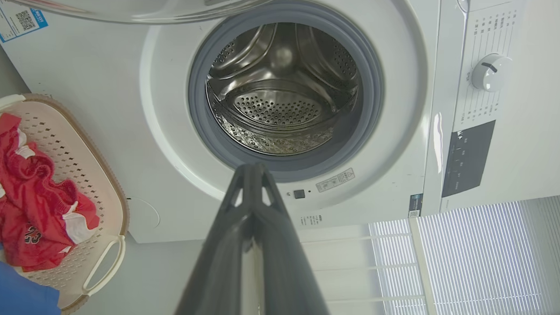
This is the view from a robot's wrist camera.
What's the additional depth of the spot at pixel (471, 314) compared with the spot at pixel (143, 86)? Measure in centimeters.
Answer:
116.7 cm behind.
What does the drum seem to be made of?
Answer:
It seems to be made of shiny metal, probably stainless steel.
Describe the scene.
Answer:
A white front-loading washing machine stands with its door open, showing an empty metal drum. A light-coloured basket with red clothing sits beside it, and a dark gripper reaches in from the edge of the view. The image appears turned on its side.
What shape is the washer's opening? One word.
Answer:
Round
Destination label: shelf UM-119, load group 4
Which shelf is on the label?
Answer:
Shelf UM-119
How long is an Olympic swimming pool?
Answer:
50 metres
